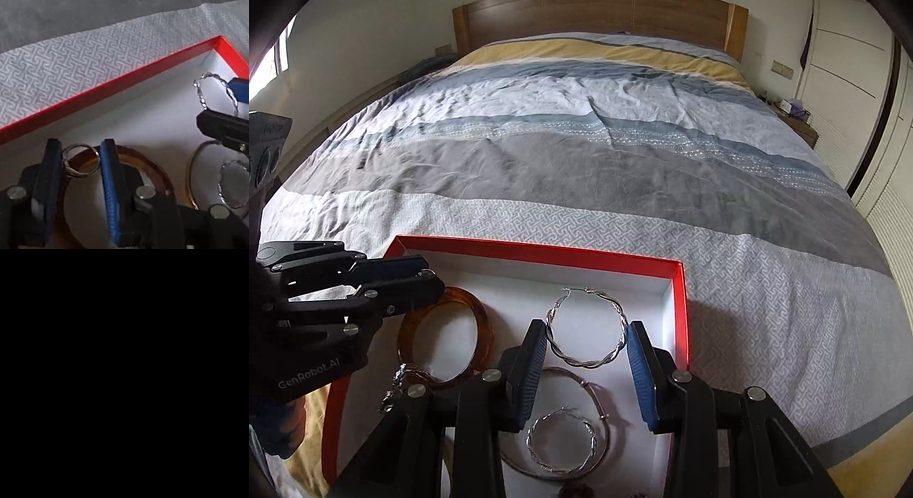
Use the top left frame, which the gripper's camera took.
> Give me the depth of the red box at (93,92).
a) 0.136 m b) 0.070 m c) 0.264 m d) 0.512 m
a
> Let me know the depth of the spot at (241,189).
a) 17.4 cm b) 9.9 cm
a
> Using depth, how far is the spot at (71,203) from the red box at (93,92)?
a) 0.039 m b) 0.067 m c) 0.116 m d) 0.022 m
b
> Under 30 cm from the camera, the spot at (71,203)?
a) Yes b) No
a
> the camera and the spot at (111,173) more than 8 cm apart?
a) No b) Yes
b
